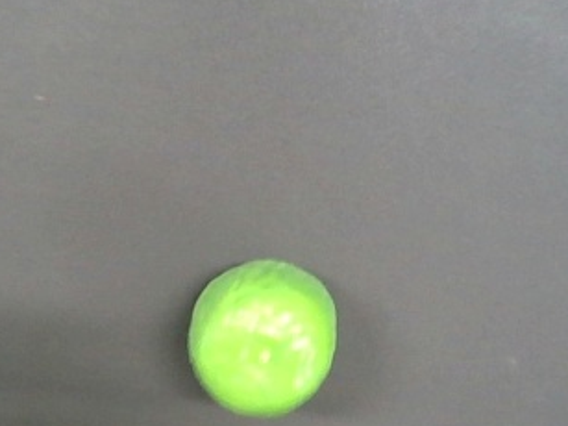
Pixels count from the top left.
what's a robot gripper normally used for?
It's used to grasp, hold and move objects.
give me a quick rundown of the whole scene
A single bright green, rounded object sits on a plain dark grey surface. It's in the lower part of the view, with shiny highlights on top and a soft shadow around it. The rest of the surface is mostly bare.
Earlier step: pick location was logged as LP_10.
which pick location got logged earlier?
The logged pick location was LP_10.
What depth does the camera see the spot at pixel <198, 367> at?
334 millimeters.
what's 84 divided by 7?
84 divided by 7 is 12.
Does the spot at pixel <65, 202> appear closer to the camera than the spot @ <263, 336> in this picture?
No.
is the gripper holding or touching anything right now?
Nothing visible in its grasp.
